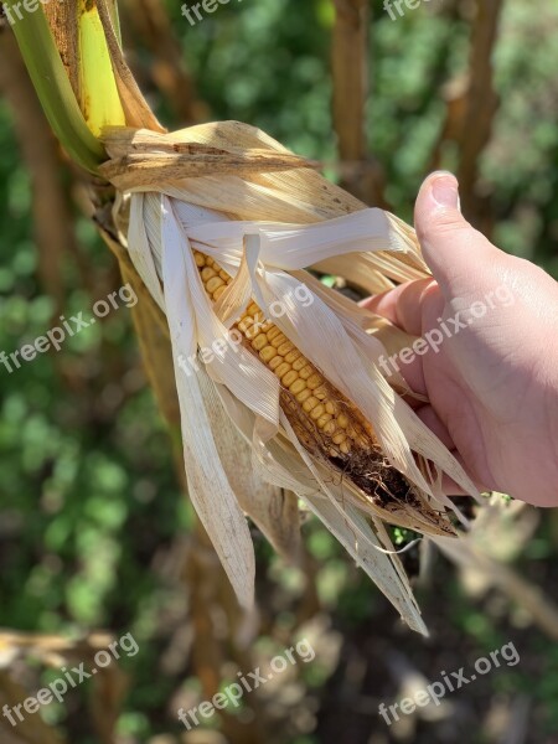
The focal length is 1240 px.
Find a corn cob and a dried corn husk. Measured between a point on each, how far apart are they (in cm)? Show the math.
Corn cob: at (313, 399), depth ~ 56.9 cm
Dried corn husk: at (234, 386), depth ~ 55.6 cm
Gap across the image ~ 3.6 cm
Depth gap = 56.9 - 55.6 = 1.3 cm
Straight-line distance = sqrt(gap across the image**2 + depth gap**2) = sqrt(3.6**2 + 1.3**2) = 3.8 cm
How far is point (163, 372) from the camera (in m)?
0.629
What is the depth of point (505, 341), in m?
0.573
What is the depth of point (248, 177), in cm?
57.1
